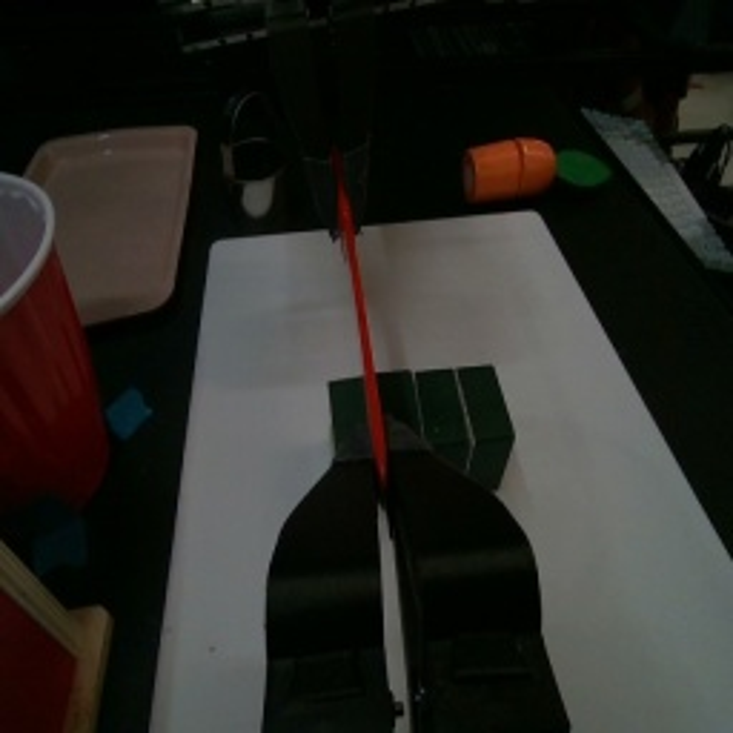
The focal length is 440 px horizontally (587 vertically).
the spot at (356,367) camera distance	27.3 centimetres
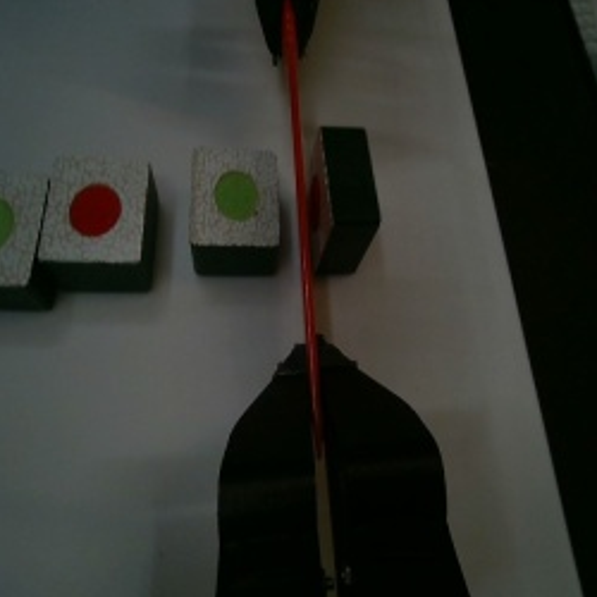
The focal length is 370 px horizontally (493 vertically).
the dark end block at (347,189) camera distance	13.3 centimetres
